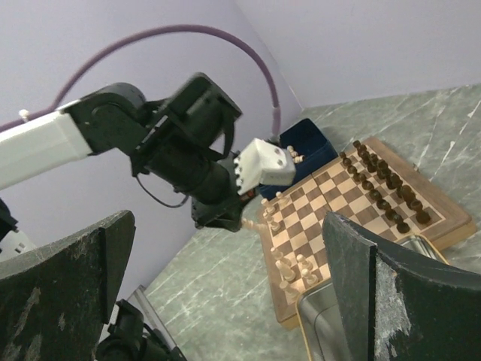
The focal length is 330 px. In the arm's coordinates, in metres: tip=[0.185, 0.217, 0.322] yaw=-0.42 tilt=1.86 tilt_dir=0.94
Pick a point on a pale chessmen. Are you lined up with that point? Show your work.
Pale chessmen: pixel (288, 274)
Going straight down, the gripper lands: below the image
Error right in the image ~ -0.099 m
Error up in the image ~ 0.245 m
Image right, in the arm's axes = (cos(yaw), sin(yaw)) = (cos(-0.42), sin(-0.42)) = (0.913, -0.408)
Image up, in the arm's axes = (-sin(yaw), cos(yaw)) = (0.408, 0.913)
Move = error right * image right + error up * image up = -0.099 * (0.913, -0.408) + 0.245 * (0.408, 0.913) = (0.010, 0.264) m
Goal = tip + move = (0.185, 0.217) + (0.010, 0.264) = (0.195, 0.481) m
Distance to move = sqrt(0.010**2 + 0.264**2) = 0.264 m
Lined up (within 0.02 m)? 0.264 >= 0.02, so no
